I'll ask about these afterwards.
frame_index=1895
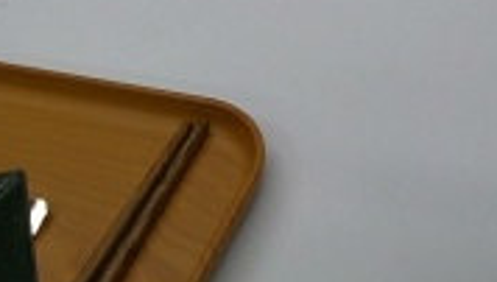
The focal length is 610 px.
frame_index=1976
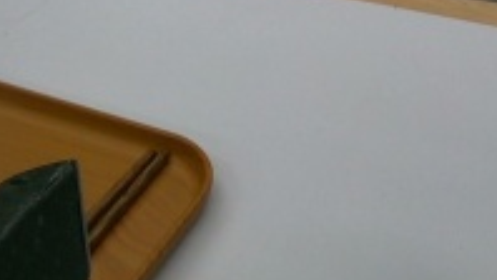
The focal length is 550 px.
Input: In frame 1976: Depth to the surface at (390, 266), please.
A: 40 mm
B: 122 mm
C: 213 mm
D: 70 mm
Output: C
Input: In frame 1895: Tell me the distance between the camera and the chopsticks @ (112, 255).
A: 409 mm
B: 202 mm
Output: B
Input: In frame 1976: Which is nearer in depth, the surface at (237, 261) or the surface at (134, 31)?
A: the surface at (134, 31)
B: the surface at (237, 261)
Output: B
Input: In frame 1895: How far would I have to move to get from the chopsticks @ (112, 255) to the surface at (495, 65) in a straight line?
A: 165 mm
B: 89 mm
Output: A
